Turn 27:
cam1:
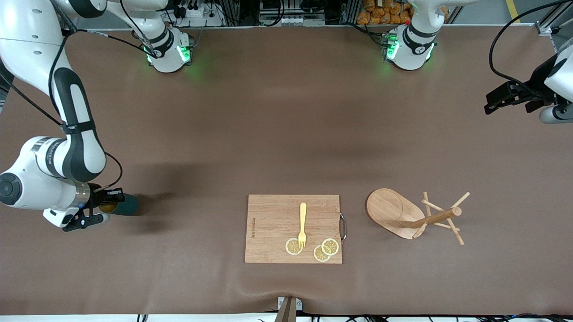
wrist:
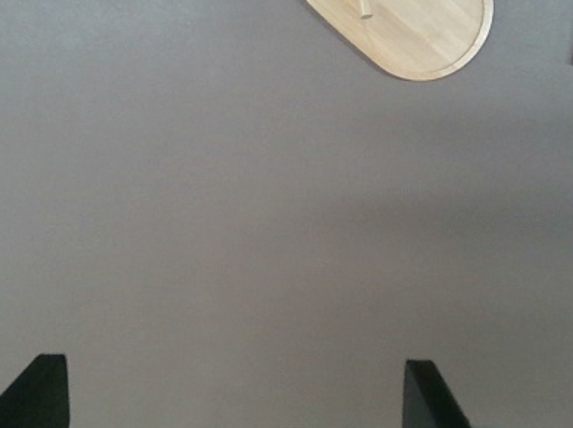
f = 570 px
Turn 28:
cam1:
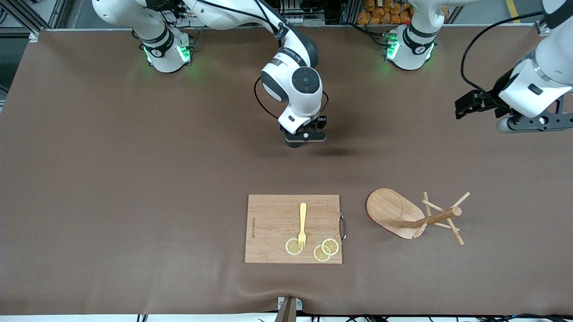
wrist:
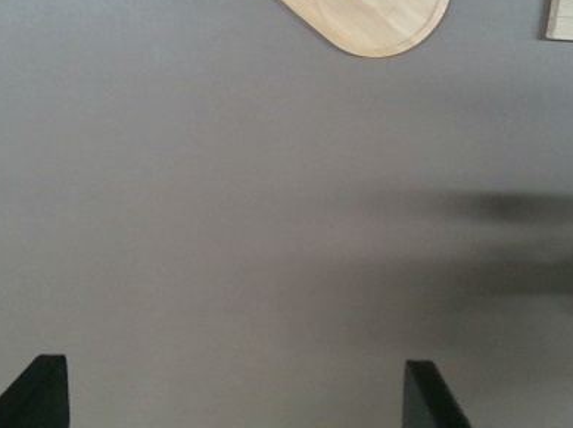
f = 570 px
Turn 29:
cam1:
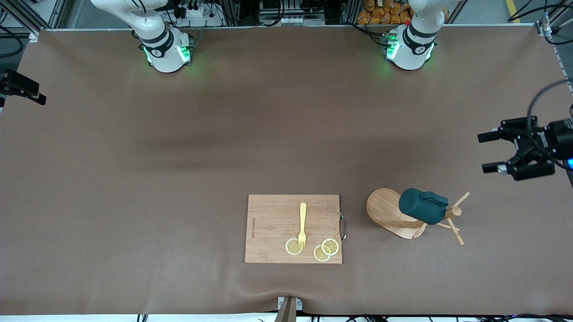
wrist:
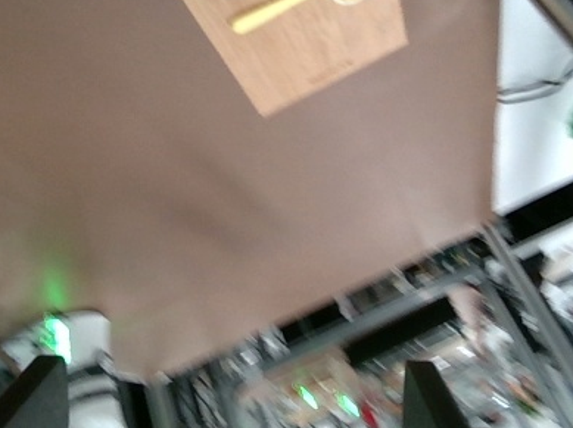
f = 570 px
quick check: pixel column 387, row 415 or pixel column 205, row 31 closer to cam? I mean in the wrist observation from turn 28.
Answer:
Pixel column 205, row 31.
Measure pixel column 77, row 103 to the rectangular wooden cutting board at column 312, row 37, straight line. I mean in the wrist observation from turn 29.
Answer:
31.2 cm.
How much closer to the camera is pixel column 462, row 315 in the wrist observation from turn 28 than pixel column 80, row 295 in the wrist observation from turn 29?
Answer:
50.9 cm.
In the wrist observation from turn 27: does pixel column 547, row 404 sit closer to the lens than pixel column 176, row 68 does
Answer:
No.
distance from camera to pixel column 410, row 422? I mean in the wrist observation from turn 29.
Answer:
14.7 cm.
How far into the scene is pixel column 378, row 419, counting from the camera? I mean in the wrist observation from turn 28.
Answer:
68.2 cm.
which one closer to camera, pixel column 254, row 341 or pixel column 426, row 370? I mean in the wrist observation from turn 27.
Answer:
Pixel column 426, row 370.
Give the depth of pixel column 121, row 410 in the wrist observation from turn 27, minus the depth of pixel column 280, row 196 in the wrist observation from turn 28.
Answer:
9.5 cm.
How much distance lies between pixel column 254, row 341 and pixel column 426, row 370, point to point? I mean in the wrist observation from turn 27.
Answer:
53.7 cm.
